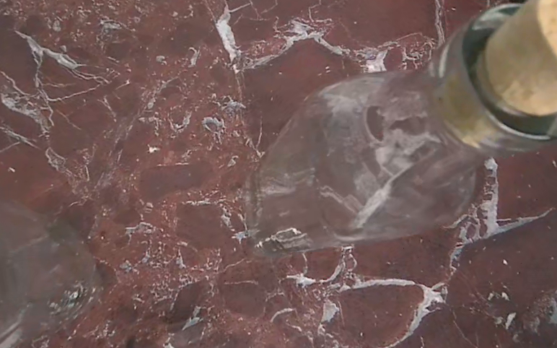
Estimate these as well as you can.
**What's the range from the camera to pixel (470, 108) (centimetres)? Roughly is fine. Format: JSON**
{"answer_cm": 11}

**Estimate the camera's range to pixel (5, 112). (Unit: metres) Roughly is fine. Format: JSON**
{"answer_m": 0.33}

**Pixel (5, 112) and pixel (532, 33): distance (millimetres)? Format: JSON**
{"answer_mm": 342}

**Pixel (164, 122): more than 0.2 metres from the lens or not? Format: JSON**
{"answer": true}

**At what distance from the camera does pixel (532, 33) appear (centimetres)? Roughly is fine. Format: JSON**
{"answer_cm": 10}

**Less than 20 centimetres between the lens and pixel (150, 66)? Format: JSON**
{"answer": false}

